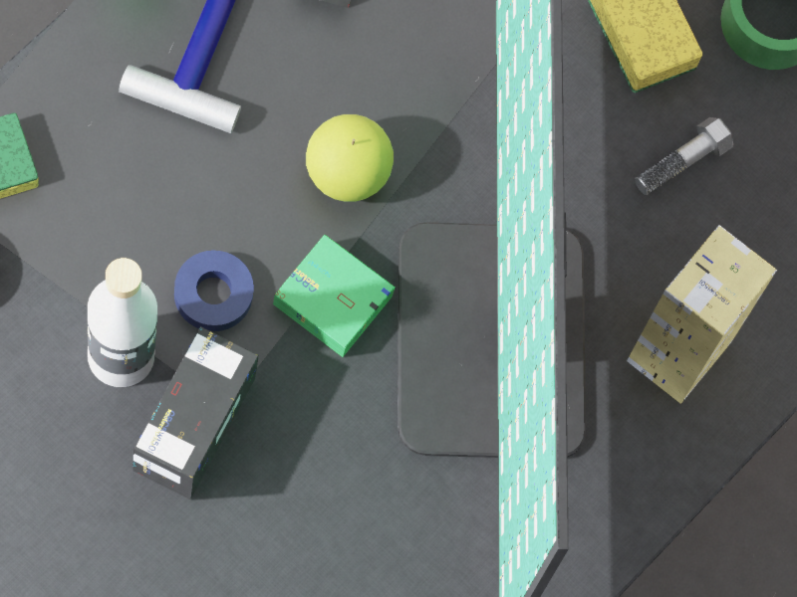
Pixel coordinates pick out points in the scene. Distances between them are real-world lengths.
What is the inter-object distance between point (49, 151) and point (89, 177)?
44 mm

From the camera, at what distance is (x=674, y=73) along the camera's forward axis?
3.056m

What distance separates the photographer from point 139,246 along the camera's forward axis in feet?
9.754

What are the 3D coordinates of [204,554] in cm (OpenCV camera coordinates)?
(-17.1, 22.7, 289.1)

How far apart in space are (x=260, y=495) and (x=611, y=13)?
0.562m

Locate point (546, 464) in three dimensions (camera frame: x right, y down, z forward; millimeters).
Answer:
(114, 128, 2526)

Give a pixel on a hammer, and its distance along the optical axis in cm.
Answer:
[189,76], 300.1 cm

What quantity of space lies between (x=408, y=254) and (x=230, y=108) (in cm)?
21.1

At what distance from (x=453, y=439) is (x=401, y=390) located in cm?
6.4

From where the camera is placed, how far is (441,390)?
2.946m

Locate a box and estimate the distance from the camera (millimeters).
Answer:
(333, 296), 2943 millimeters

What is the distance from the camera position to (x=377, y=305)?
294.4cm

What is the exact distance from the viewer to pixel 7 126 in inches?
116.85

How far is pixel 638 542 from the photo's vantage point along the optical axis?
2930 millimetres

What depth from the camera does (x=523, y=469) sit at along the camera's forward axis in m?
2.668

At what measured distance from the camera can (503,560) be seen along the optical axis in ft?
9.142
